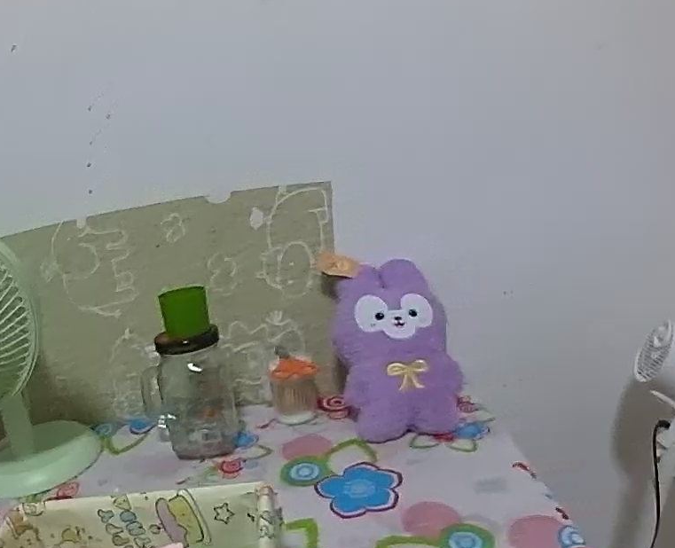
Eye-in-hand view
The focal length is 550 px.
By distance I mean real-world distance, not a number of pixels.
The segment joining pixel (249, 222) and pixel (388, 368) has a length of 250 mm.
From the camera, pixel (249, 222) is more distant than pixel (388, 368) by 91 mm.
As far as I can tell, pixel (51, 526) is 320 mm from the camera.
The scene depth at pixel (139, 477) is 534 mm.
The actual distance between pixel (51, 526) and pixel (139, 477) is close to 219 mm.
